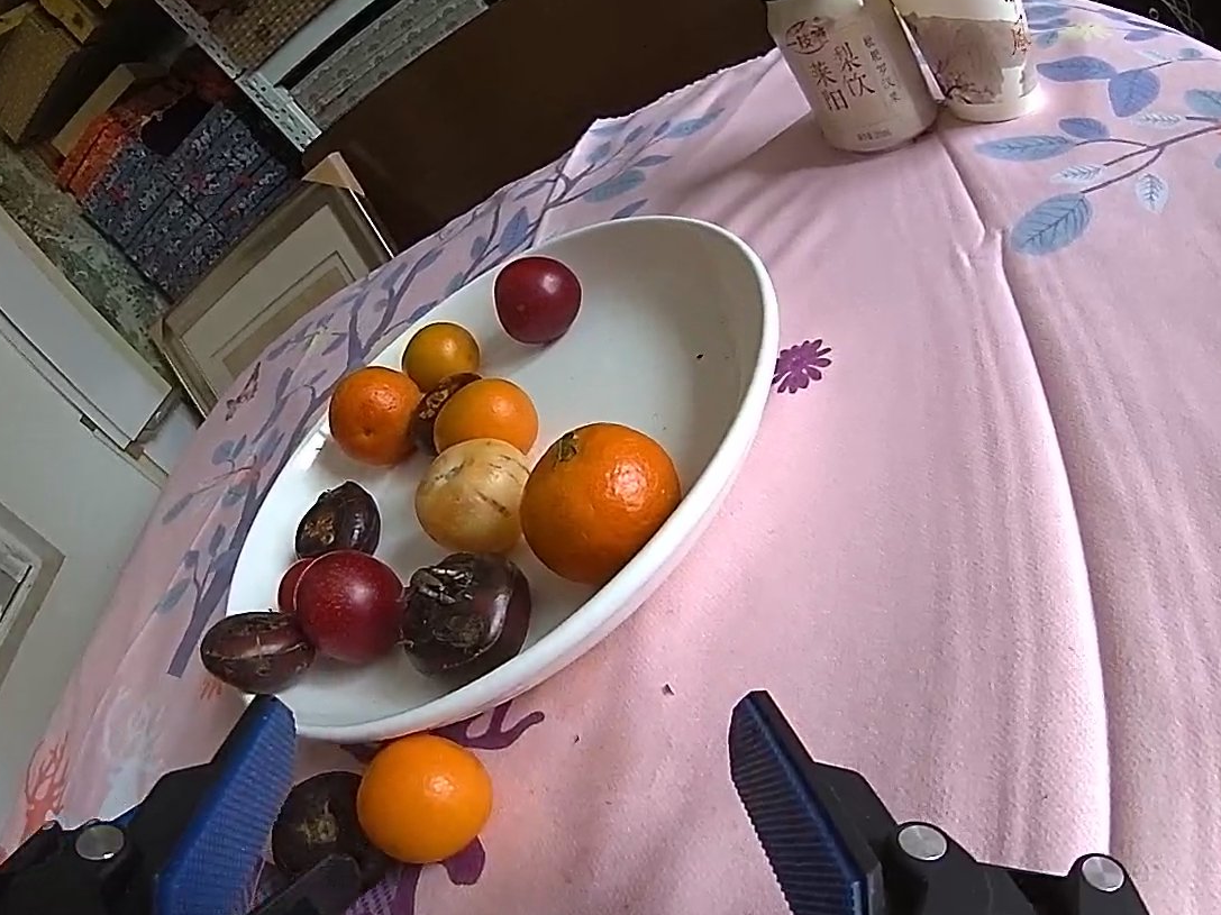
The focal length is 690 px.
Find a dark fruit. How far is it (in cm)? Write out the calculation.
Position in the image: (464, 605)
Edges: (403, 614), (530, 614)
Size in the image = 530 - 403 = 127 px
Real size ~ 3.8 cm
Depth = focal length * real size / size in the image = 690 * 3.8 / 127 = 20.6 cm
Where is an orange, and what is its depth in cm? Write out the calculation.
Position in the image: (601, 488)
Edges: (541, 562), (646, 436)
Size in the image = sqrt((646 - 541)**2 + (562 - 436)**2) = 164 px
Real size ~ 4.4 cm
Depth = focal length * real size / size in the image = 690 * 4.4 / 164 = 18.5 cm
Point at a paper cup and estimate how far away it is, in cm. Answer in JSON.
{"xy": [982, 47], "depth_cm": 19.4}
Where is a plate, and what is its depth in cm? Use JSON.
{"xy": [670, 346], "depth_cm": 26.0}
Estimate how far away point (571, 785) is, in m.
0.176
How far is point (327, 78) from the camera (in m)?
1.038
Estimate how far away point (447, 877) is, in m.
0.178
